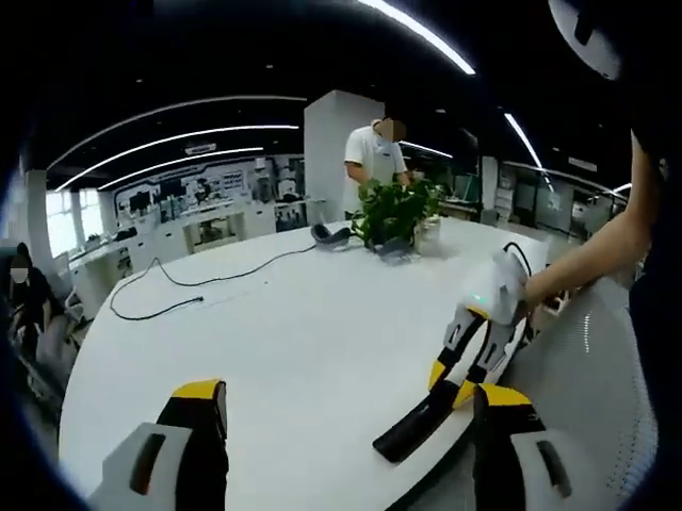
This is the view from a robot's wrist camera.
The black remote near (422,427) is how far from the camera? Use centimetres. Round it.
Around 22 centimetres
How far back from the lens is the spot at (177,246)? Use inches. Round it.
Around 76 inches
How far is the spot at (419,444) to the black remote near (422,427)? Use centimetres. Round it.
Around 2 centimetres
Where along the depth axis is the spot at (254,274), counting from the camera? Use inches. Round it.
Around 27 inches
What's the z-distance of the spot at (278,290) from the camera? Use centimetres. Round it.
Around 58 centimetres
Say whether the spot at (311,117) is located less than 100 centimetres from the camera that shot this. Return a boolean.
False
